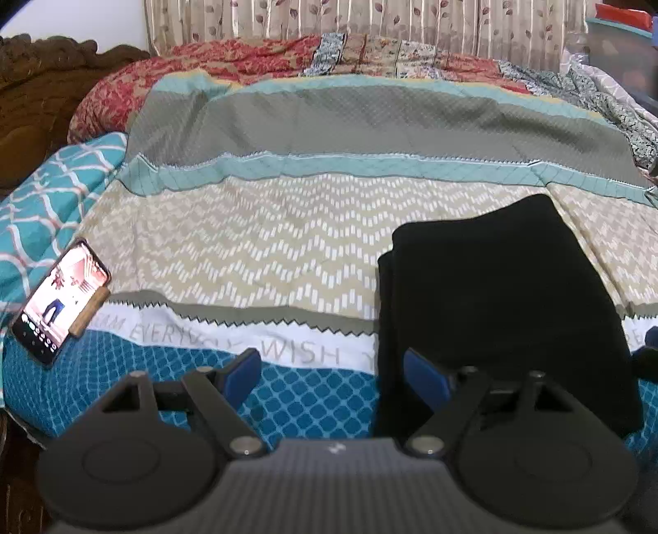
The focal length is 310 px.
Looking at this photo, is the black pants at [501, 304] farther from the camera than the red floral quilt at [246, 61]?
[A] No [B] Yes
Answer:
A
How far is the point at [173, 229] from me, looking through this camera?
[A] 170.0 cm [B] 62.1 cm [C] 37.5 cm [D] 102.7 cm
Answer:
C
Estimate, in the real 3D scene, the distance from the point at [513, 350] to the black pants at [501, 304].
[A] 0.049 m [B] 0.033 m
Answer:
B
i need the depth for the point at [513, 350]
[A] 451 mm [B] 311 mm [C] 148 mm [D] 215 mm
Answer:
C
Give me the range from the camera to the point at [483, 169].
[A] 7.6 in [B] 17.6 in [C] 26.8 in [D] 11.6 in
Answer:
B
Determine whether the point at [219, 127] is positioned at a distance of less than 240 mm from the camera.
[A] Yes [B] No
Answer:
B
